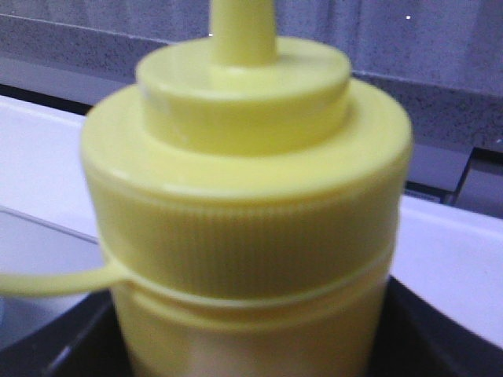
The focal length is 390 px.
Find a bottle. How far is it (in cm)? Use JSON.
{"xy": [247, 195], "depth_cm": 5.2}
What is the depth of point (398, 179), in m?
0.068
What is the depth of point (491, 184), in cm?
29.3
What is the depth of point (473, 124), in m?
0.256
